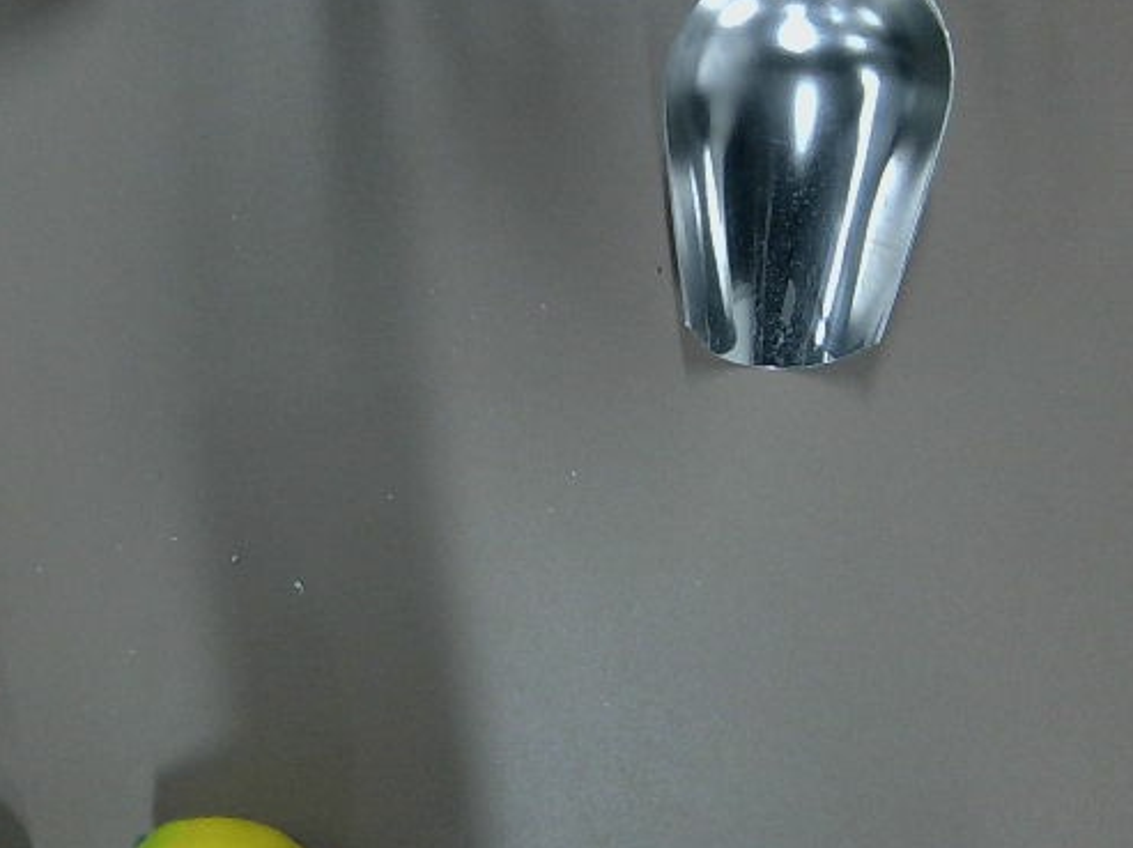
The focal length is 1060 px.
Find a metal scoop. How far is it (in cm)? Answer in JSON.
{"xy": [807, 83], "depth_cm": 36.6}
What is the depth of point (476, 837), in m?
0.395
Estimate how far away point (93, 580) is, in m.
0.409
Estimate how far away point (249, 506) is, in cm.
40.5
